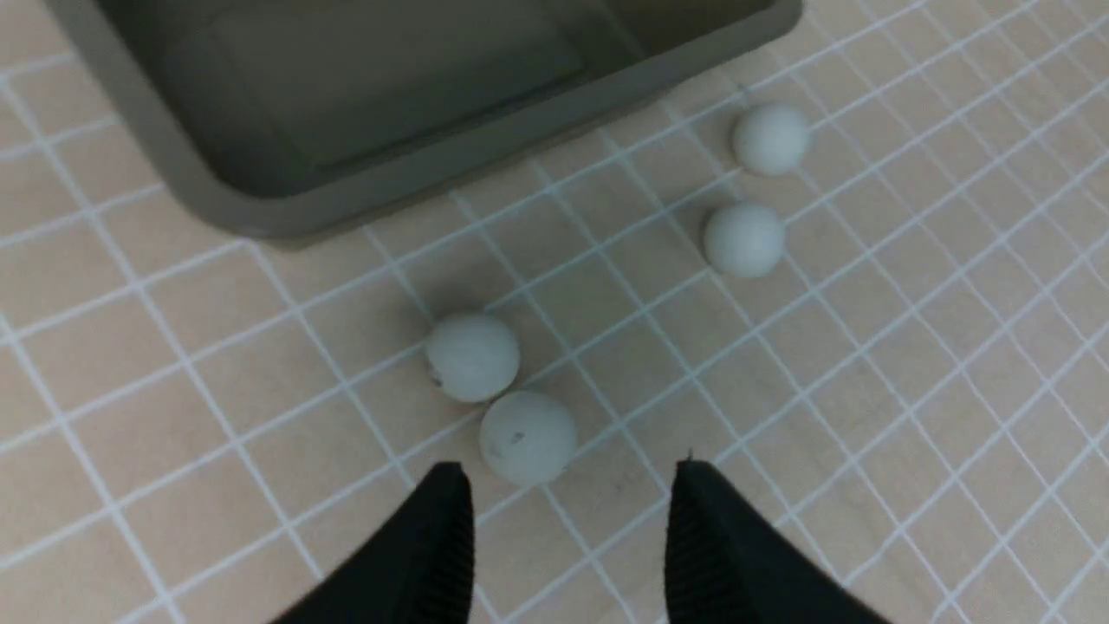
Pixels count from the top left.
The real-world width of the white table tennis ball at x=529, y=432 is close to 3.9 cm.
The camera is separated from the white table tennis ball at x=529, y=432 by 30.9 cm.
